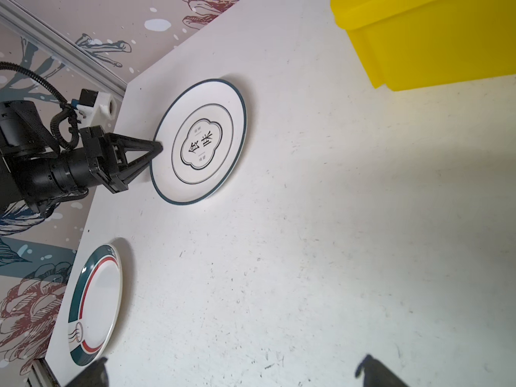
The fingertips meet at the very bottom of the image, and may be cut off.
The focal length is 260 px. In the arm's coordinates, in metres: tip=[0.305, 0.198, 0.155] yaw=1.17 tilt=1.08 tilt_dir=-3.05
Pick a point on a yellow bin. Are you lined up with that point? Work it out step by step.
Yellow bin: at (421, 43)
Where the gripper would land, going straight down: (359, 359)
Error right in the picture ≈ 0.092 m
Error up in the picture ≈ 0.179 m
Picture right, in the arm's axes = (cos(yaw), sin(yaw)) = (cos(1.17), sin(1.17)) = (0.390, 0.921)
Picture up, in the arm's axes = (-sin(yaw), cos(yaw)) = (-0.921, 0.390)
Move = error right × picture right + error up × picture up = 0.092 × (0.390, 0.921) + 0.179 × (-0.921, 0.390) = (-0.129, 0.155) m
Target = tip + move = (0.305, 0.198) + (-0.129, 0.155) = (0.176, 0.353) m
Distance to move = √((-0.129)² + 0.155²) = 0.202 m
Lined up (within 0.02 m)? 0.202 ≥ 0.02, so no
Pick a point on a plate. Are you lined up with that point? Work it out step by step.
Plate: at (200, 132)
Where the gripper would land, going straight down: (359, 359)
Error right in the picture ≈ -0.182 m
Error up in the picture ≈ 0.305 m
Picture right, in the arm's axes = (cos(yaw), sin(yaw)) = (cos(1.17), sin(1.17)) = (0.390, 0.921)
Picture up, in the arm's axes = (-sin(yaw), cos(yaw)) = (-0.921, 0.390)
Move = error right × picture right + error up × picture up = -0.182 × (0.390, 0.921) + 0.305 × (-0.921, 0.390) = (-0.352, -0.049) m
Target = tip + move = (0.305, 0.198) + (-0.352, -0.049) = (-0.047, 0.149) m
Distance to move = √((-0.352)² + (-0.049)²) = 0.355 m
Lined up (within 0.02 m)? 0.355 ≥ 0.02, so no
